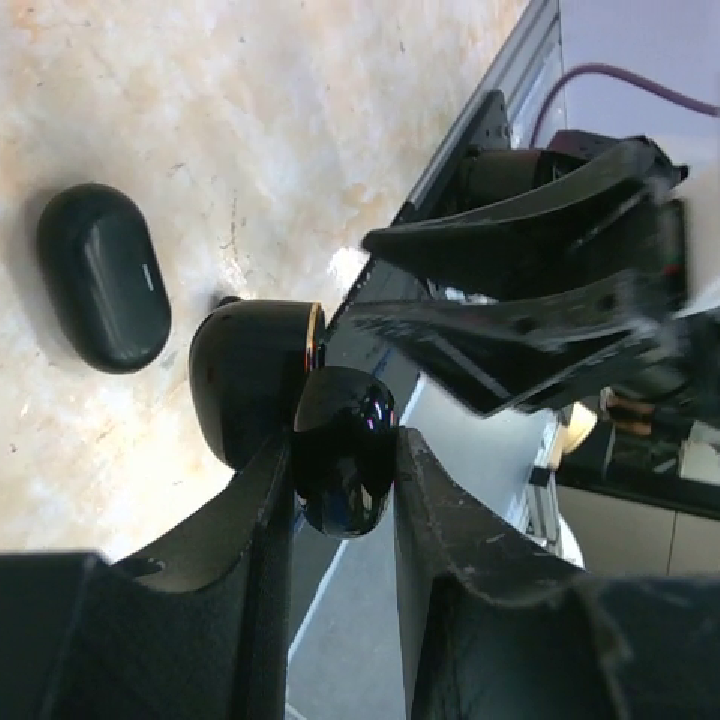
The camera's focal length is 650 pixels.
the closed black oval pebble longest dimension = 0.064 m.
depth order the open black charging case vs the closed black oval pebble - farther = The closed black oval pebble.
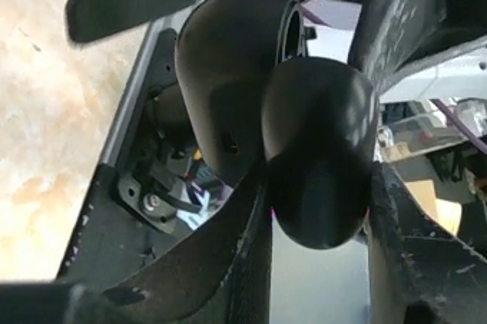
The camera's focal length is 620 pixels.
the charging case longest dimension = 0.043 m.
